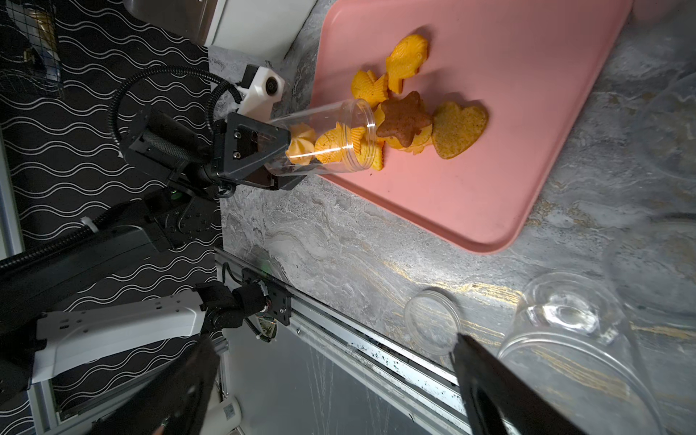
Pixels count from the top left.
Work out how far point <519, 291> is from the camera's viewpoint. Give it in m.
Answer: ~0.228 meters
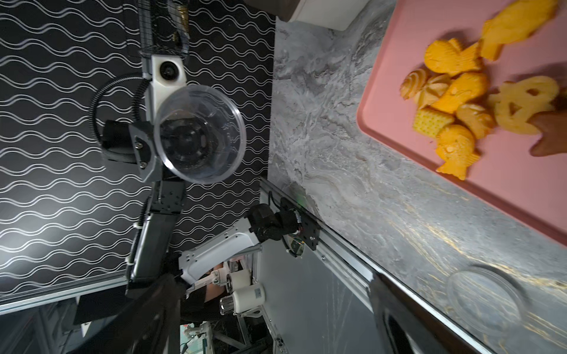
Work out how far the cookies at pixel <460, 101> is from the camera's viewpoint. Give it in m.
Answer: ~0.229 meters
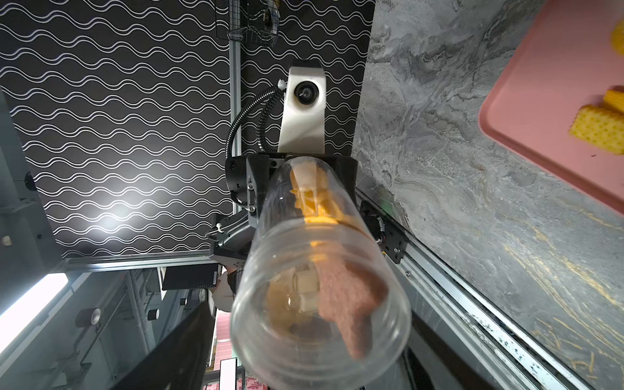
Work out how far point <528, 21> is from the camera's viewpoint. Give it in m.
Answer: ~0.279 meters
